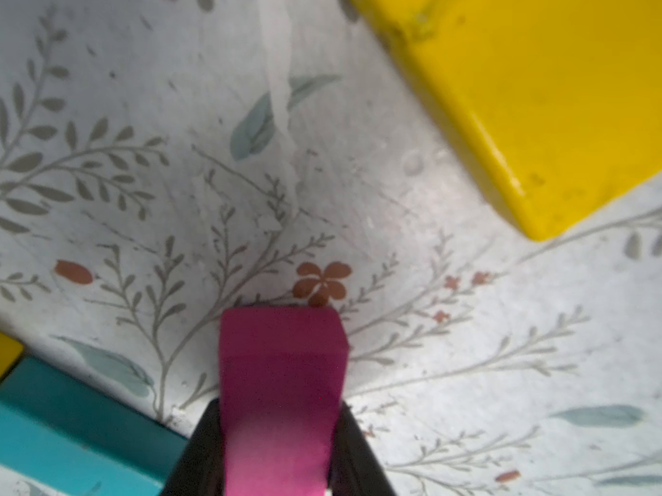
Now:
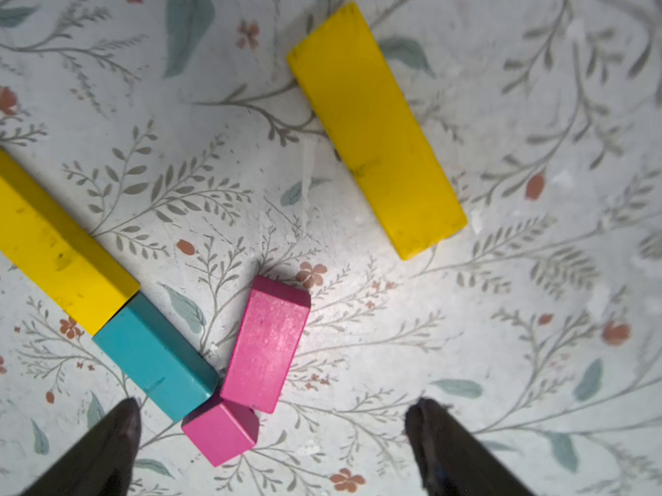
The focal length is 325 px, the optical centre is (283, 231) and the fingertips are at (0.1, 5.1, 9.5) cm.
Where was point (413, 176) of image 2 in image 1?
[589, 5]
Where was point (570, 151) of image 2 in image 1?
out of view
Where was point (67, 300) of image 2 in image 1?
out of view
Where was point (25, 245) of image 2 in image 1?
out of view
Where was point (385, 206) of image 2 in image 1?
[495, 121]
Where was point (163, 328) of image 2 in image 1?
[74, 416]
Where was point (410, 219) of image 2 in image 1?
[566, 144]
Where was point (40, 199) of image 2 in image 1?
out of view
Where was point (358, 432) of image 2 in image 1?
[426, 485]
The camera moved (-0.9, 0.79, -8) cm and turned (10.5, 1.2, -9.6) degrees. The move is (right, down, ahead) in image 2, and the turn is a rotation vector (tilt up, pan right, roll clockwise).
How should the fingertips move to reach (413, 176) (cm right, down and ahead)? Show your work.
Same point in image 1: (589, 5)
Lens distortion: small
Without the rotation = (589, 5) rotated by (-10.5, -1.2, 9.6) degrees = (576, 133)
Parallax in x = 576 − 413 = 163 px
Pixels from centre = 576 − 283 = 293 px
Depth = (focal length × move right − pixels from centre × move ahead) / parallax = (325 × (-0.9) − 293 × (-8)) / 163 = (-292.5 − (-2344)) / 163 = 2051.5 / 163 = 12.6 cm
Right of the camera = (x − centre x) × depth / focal length = (413 − 283) × 12.6 / 325 = 5.0 cm
Down from the camera = (y − centre y) × depth / focal length = (176 − 231) × 12.6 / 325 = -2.1 cm
Offset = (right, down, depth) − fingertips = (5.0, -2.1, 12.6) − (0.1, 5.1, 9.5) = (4.9, -7.2, 3.1) cm
Between the fingers? no
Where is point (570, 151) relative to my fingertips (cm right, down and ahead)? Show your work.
Same point in image 1: out of view, so can't triangulate
Depth by eye ≈ 13.1 cm
Right of the camera ≈ 11.7 cm
Down from the camera ≈ -3.0 cm
Offset = (right, down, depth) − fingertips = (11.7, -3.0, 13.1) − (0.1, 5.1, 9.5) = (11.6, -8.1, 3.6) cm
Between the fingers? no
